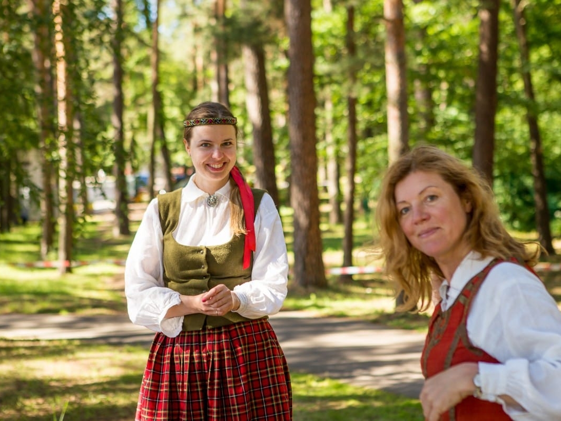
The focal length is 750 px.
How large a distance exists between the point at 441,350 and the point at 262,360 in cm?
153

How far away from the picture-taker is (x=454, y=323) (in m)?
2.15

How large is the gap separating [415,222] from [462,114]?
18.9 metres

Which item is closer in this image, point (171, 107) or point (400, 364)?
point (400, 364)

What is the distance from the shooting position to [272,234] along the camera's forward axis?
140 inches

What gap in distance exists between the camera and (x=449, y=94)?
19.2m

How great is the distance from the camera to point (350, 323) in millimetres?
12282

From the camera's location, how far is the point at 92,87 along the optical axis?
910cm

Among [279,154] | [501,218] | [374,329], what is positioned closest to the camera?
[501,218]

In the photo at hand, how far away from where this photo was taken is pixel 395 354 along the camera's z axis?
9.68 meters

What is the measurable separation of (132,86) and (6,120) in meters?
37.6

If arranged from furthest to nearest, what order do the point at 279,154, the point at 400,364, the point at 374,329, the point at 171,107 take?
the point at 171,107
the point at 279,154
the point at 374,329
the point at 400,364

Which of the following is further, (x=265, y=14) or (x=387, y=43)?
(x=265, y=14)

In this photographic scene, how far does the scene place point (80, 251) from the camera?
25555mm

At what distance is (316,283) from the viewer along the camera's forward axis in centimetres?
1584

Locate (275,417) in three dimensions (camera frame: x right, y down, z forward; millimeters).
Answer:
(-22, 967, 3531)

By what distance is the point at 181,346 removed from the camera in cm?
344

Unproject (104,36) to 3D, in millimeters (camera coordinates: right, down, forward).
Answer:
(-2076, -2052, 8873)

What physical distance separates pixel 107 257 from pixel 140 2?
15.9 m

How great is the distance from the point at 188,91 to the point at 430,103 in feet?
86.2

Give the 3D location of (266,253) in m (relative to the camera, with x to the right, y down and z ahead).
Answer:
(-0.07, 0.20, 3.52)

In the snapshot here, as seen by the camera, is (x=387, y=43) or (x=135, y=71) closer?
(x=387, y=43)

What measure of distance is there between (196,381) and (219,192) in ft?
2.89
